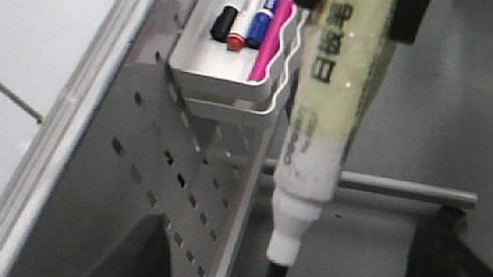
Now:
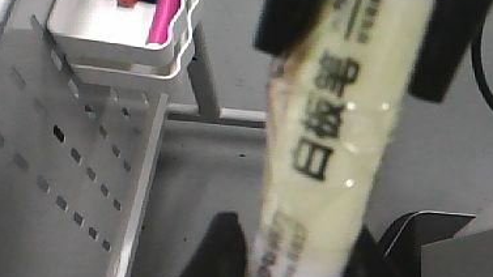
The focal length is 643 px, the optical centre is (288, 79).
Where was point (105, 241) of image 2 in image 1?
[200, 267]
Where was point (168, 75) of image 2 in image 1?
[264, 110]
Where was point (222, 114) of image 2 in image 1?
hidden
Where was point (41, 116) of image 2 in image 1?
[155, 139]
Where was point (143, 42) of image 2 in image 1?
[245, 79]
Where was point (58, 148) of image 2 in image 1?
[166, 170]
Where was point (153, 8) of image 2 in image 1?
[256, 53]
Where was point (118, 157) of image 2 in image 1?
[218, 191]
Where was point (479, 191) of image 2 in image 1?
out of view
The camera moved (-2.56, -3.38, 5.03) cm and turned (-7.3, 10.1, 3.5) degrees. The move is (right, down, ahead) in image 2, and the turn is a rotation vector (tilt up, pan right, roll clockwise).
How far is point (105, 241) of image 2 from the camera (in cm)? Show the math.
Match in image 1: (200, 267)
Lens distortion: small
With the camera's turn undone = (200, 267) rotated by (7.3, -10.1, -3.5) degrees = (94, 195)
Shift in y = 195 − 241 = -46 px
Pixels from centre = 195 − 79 = 116 px
Depth = (focal length × move down − pixels from centre × move ahead) / shift = (643 × (-3.38) − 116 × 5.03) / (-46) = (-2173.34 − 583.48) / (-46) = -2756.82 / (-46) = 59.9 cm
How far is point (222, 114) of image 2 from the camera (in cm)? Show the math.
Match in image 1: hidden, so can't triangulate
Estimated depth ≈ 114.7 cm
